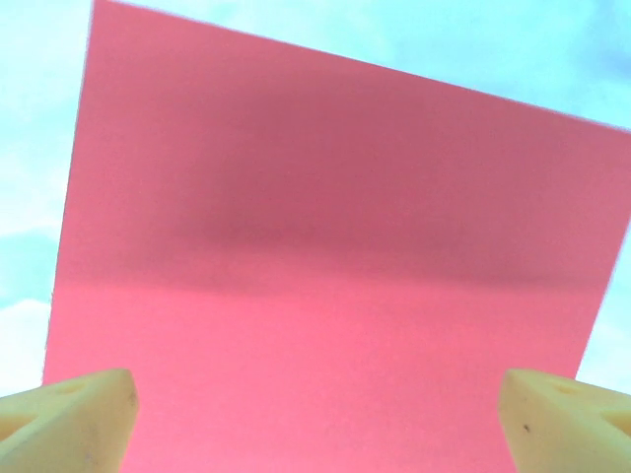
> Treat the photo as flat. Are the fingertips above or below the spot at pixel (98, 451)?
above
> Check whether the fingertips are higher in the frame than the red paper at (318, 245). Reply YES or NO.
NO
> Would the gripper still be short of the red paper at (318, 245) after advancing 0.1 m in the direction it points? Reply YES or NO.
NO
